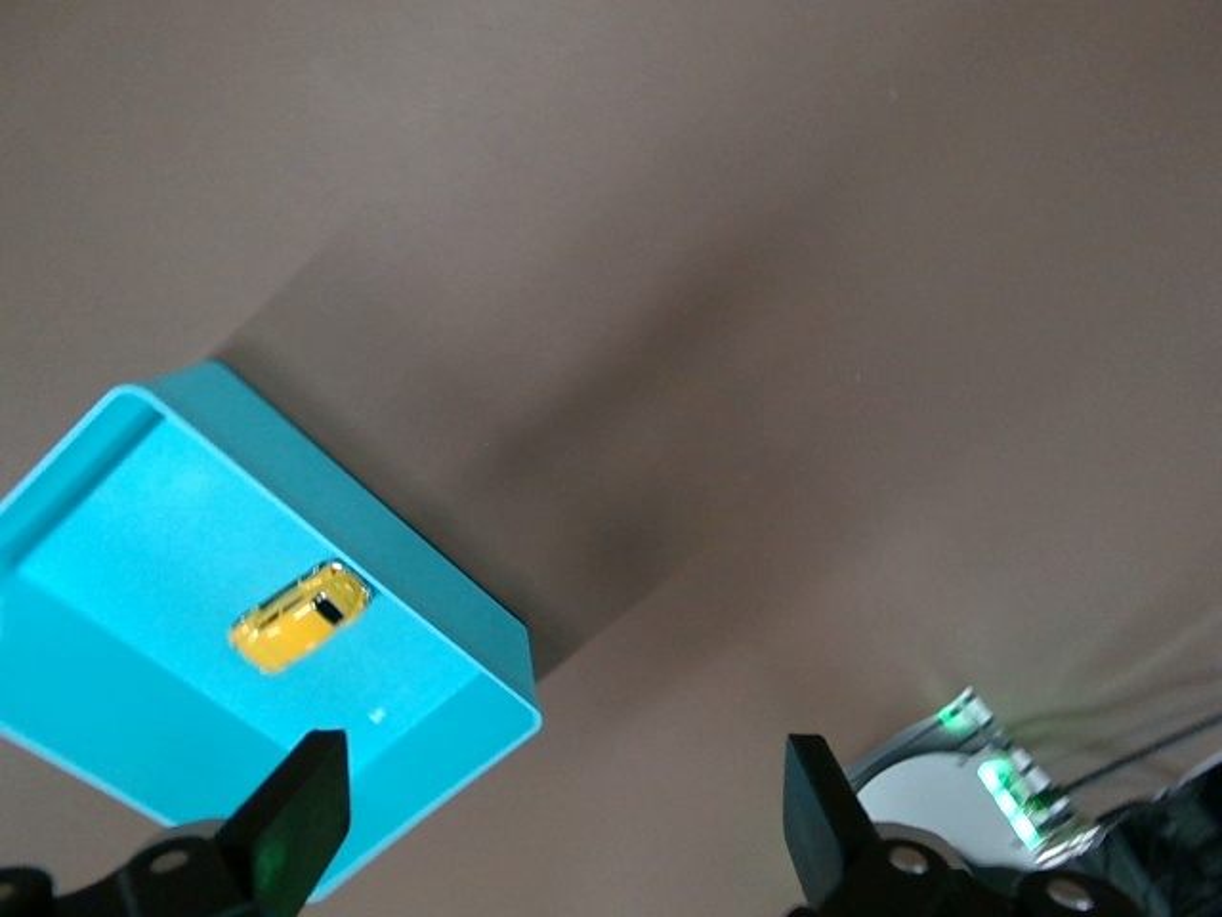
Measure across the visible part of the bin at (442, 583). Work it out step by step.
Actual size ≈ 32.5 cm
Edge pixels: (28, 476), (421, 818)
Size in the image = √((421 - 28)² + (818 - 476)²) = 521 px
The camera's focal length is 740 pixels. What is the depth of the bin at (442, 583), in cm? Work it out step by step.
Distance from the camera = focal length × actual size / size in the image = 740 × 32.5 / 521 = 46.2 cm
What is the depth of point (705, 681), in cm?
61.7
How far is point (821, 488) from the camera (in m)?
0.557
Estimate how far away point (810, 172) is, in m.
0.468
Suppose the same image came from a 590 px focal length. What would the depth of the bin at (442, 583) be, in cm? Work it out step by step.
Distance from the camera = focal length × actual size / size in the image = 590 × 32.5 / 521 = 36.8 cm
